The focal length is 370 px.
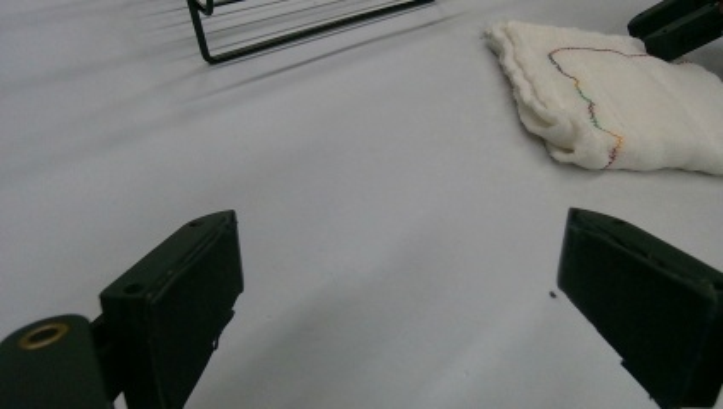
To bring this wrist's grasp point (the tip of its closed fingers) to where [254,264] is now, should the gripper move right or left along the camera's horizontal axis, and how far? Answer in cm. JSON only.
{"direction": "left", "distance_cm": 5.2}

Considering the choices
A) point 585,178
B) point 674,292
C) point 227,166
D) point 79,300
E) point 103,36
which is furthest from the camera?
point 103,36

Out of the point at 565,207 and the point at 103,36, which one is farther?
the point at 103,36

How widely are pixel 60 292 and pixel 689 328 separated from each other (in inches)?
6.97

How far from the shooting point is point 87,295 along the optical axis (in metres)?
0.131

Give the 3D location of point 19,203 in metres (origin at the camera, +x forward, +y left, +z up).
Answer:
(0.150, 0.140, 0.000)

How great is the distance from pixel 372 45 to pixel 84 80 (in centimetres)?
17.2

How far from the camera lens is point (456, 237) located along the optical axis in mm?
165

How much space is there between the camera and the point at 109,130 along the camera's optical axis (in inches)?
7.06

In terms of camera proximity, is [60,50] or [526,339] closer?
[526,339]

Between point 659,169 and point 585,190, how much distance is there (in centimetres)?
5.6

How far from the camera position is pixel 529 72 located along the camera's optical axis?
238 mm

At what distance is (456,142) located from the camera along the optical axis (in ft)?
0.667

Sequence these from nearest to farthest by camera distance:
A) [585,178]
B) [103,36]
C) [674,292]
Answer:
[674,292] < [585,178] < [103,36]

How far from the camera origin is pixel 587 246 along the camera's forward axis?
8.3 centimetres

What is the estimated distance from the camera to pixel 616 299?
77mm

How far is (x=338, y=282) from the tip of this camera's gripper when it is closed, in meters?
0.044

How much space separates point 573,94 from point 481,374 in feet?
0.590

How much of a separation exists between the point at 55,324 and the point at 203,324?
2.4 centimetres

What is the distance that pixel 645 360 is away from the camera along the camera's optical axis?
0.072 meters

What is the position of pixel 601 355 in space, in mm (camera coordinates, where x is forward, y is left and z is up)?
(139, -91, -57)

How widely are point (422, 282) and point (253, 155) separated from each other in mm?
100

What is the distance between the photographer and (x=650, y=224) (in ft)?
0.602

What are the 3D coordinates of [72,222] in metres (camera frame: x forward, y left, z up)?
(0.148, 0.117, -0.007)

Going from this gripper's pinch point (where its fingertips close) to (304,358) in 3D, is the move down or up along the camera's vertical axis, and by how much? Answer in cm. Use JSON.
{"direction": "down", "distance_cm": 4.5}

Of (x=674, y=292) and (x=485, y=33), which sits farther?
(x=485, y=33)

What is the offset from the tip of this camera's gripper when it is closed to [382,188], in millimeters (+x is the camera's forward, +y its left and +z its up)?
(64, 0, 15)
